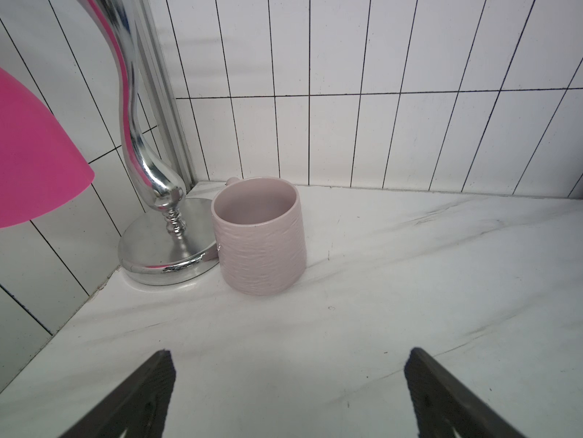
Would a 200 millimetres advance of the TCP along its approach vector fall short of the mug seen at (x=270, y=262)? (Y/N)

N

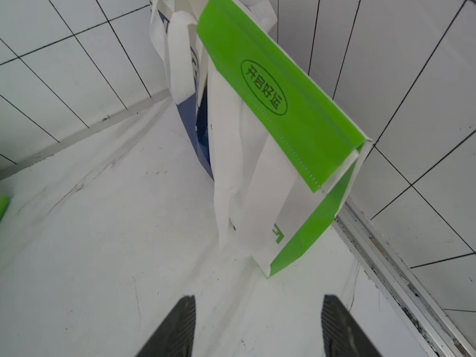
Would a 40 millimetres advance of the TCP along its approach vector fall short of the bag seen at (x=284, y=177)? (Y/N)

Y

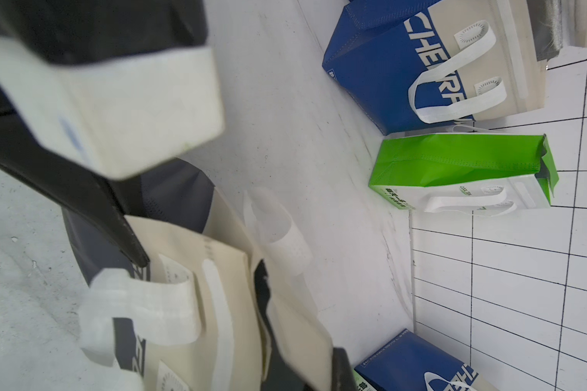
Would a 100 millimetres advance of the TCP along its approach vector fall short of the white handle seen at (x=438, y=203)? (Y/N)

Y

